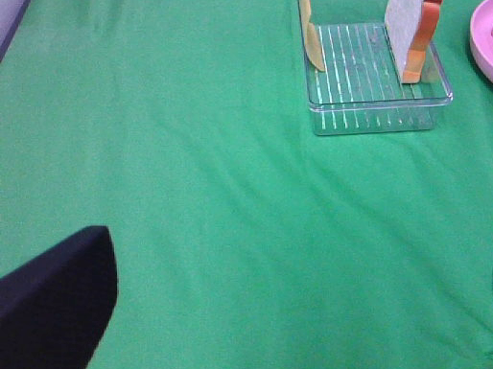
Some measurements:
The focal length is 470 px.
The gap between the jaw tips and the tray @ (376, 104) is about 33 centimeters.
